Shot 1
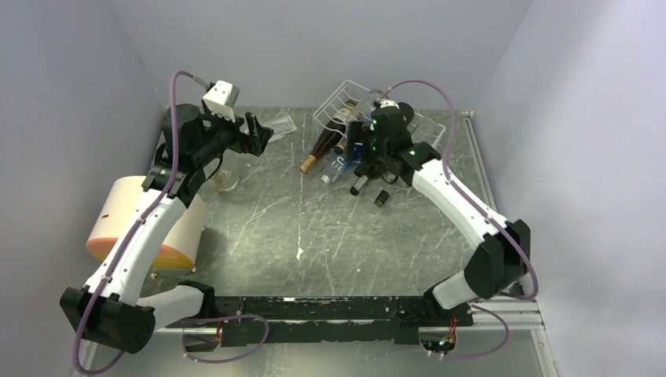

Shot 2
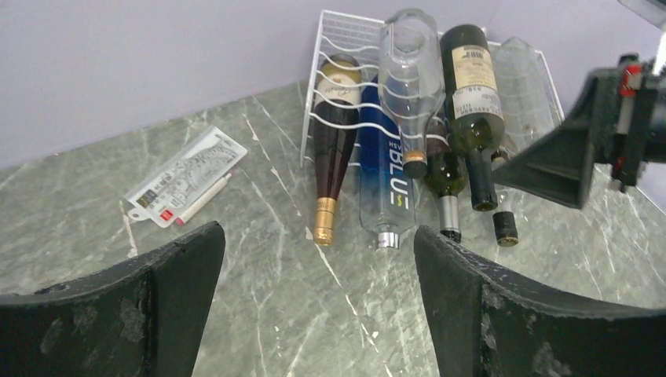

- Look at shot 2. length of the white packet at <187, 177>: 186 millimeters
